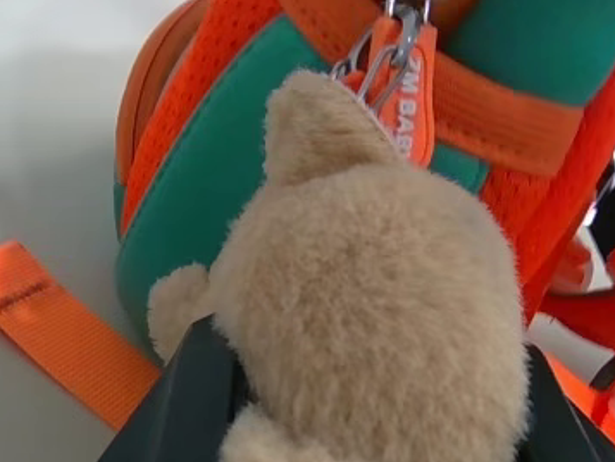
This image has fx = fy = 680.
<question>I want to know how far the spot at pixel (595, 111) is from the zipper at (405, 42). (in mm) No need to be exact.</question>
<answer>42 mm</answer>
<question>please estimate depth for the zipper at (405, 42)
(in mm) No need to be exact.</question>
<answer>97 mm</answer>
<question>Is the spot at pixel (428, 297) or is the spot at pixel (7, 349) the farther one from the camera?</question>
<answer>the spot at pixel (7, 349)</answer>
